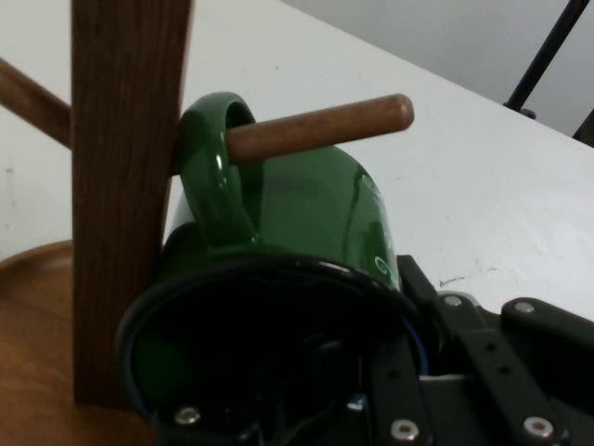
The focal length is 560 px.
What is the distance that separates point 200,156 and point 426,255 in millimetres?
260

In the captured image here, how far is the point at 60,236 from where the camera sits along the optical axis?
0.29 metres

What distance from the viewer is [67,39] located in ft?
1.37

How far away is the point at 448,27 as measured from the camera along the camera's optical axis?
887 mm

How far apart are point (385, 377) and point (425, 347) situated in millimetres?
35

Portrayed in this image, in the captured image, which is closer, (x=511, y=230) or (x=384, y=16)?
(x=511, y=230)

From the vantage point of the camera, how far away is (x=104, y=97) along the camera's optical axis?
0.401 ft

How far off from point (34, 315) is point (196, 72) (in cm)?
25.7

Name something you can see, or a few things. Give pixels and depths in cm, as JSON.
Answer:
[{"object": "low peg", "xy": [316, 126], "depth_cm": 13.8}]

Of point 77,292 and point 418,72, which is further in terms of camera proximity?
point 418,72

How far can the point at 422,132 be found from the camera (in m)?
0.47

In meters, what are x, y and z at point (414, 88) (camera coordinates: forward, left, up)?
(0.525, -0.109, 0.124)

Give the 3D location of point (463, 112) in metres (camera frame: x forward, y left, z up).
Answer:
(0.520, -0.153, 0.101)

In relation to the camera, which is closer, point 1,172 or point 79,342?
point 79,342

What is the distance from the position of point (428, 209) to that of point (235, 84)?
0.18 metres

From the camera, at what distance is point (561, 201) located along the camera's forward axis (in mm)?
462

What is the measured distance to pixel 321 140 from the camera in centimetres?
13.9

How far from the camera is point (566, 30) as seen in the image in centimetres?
61.7
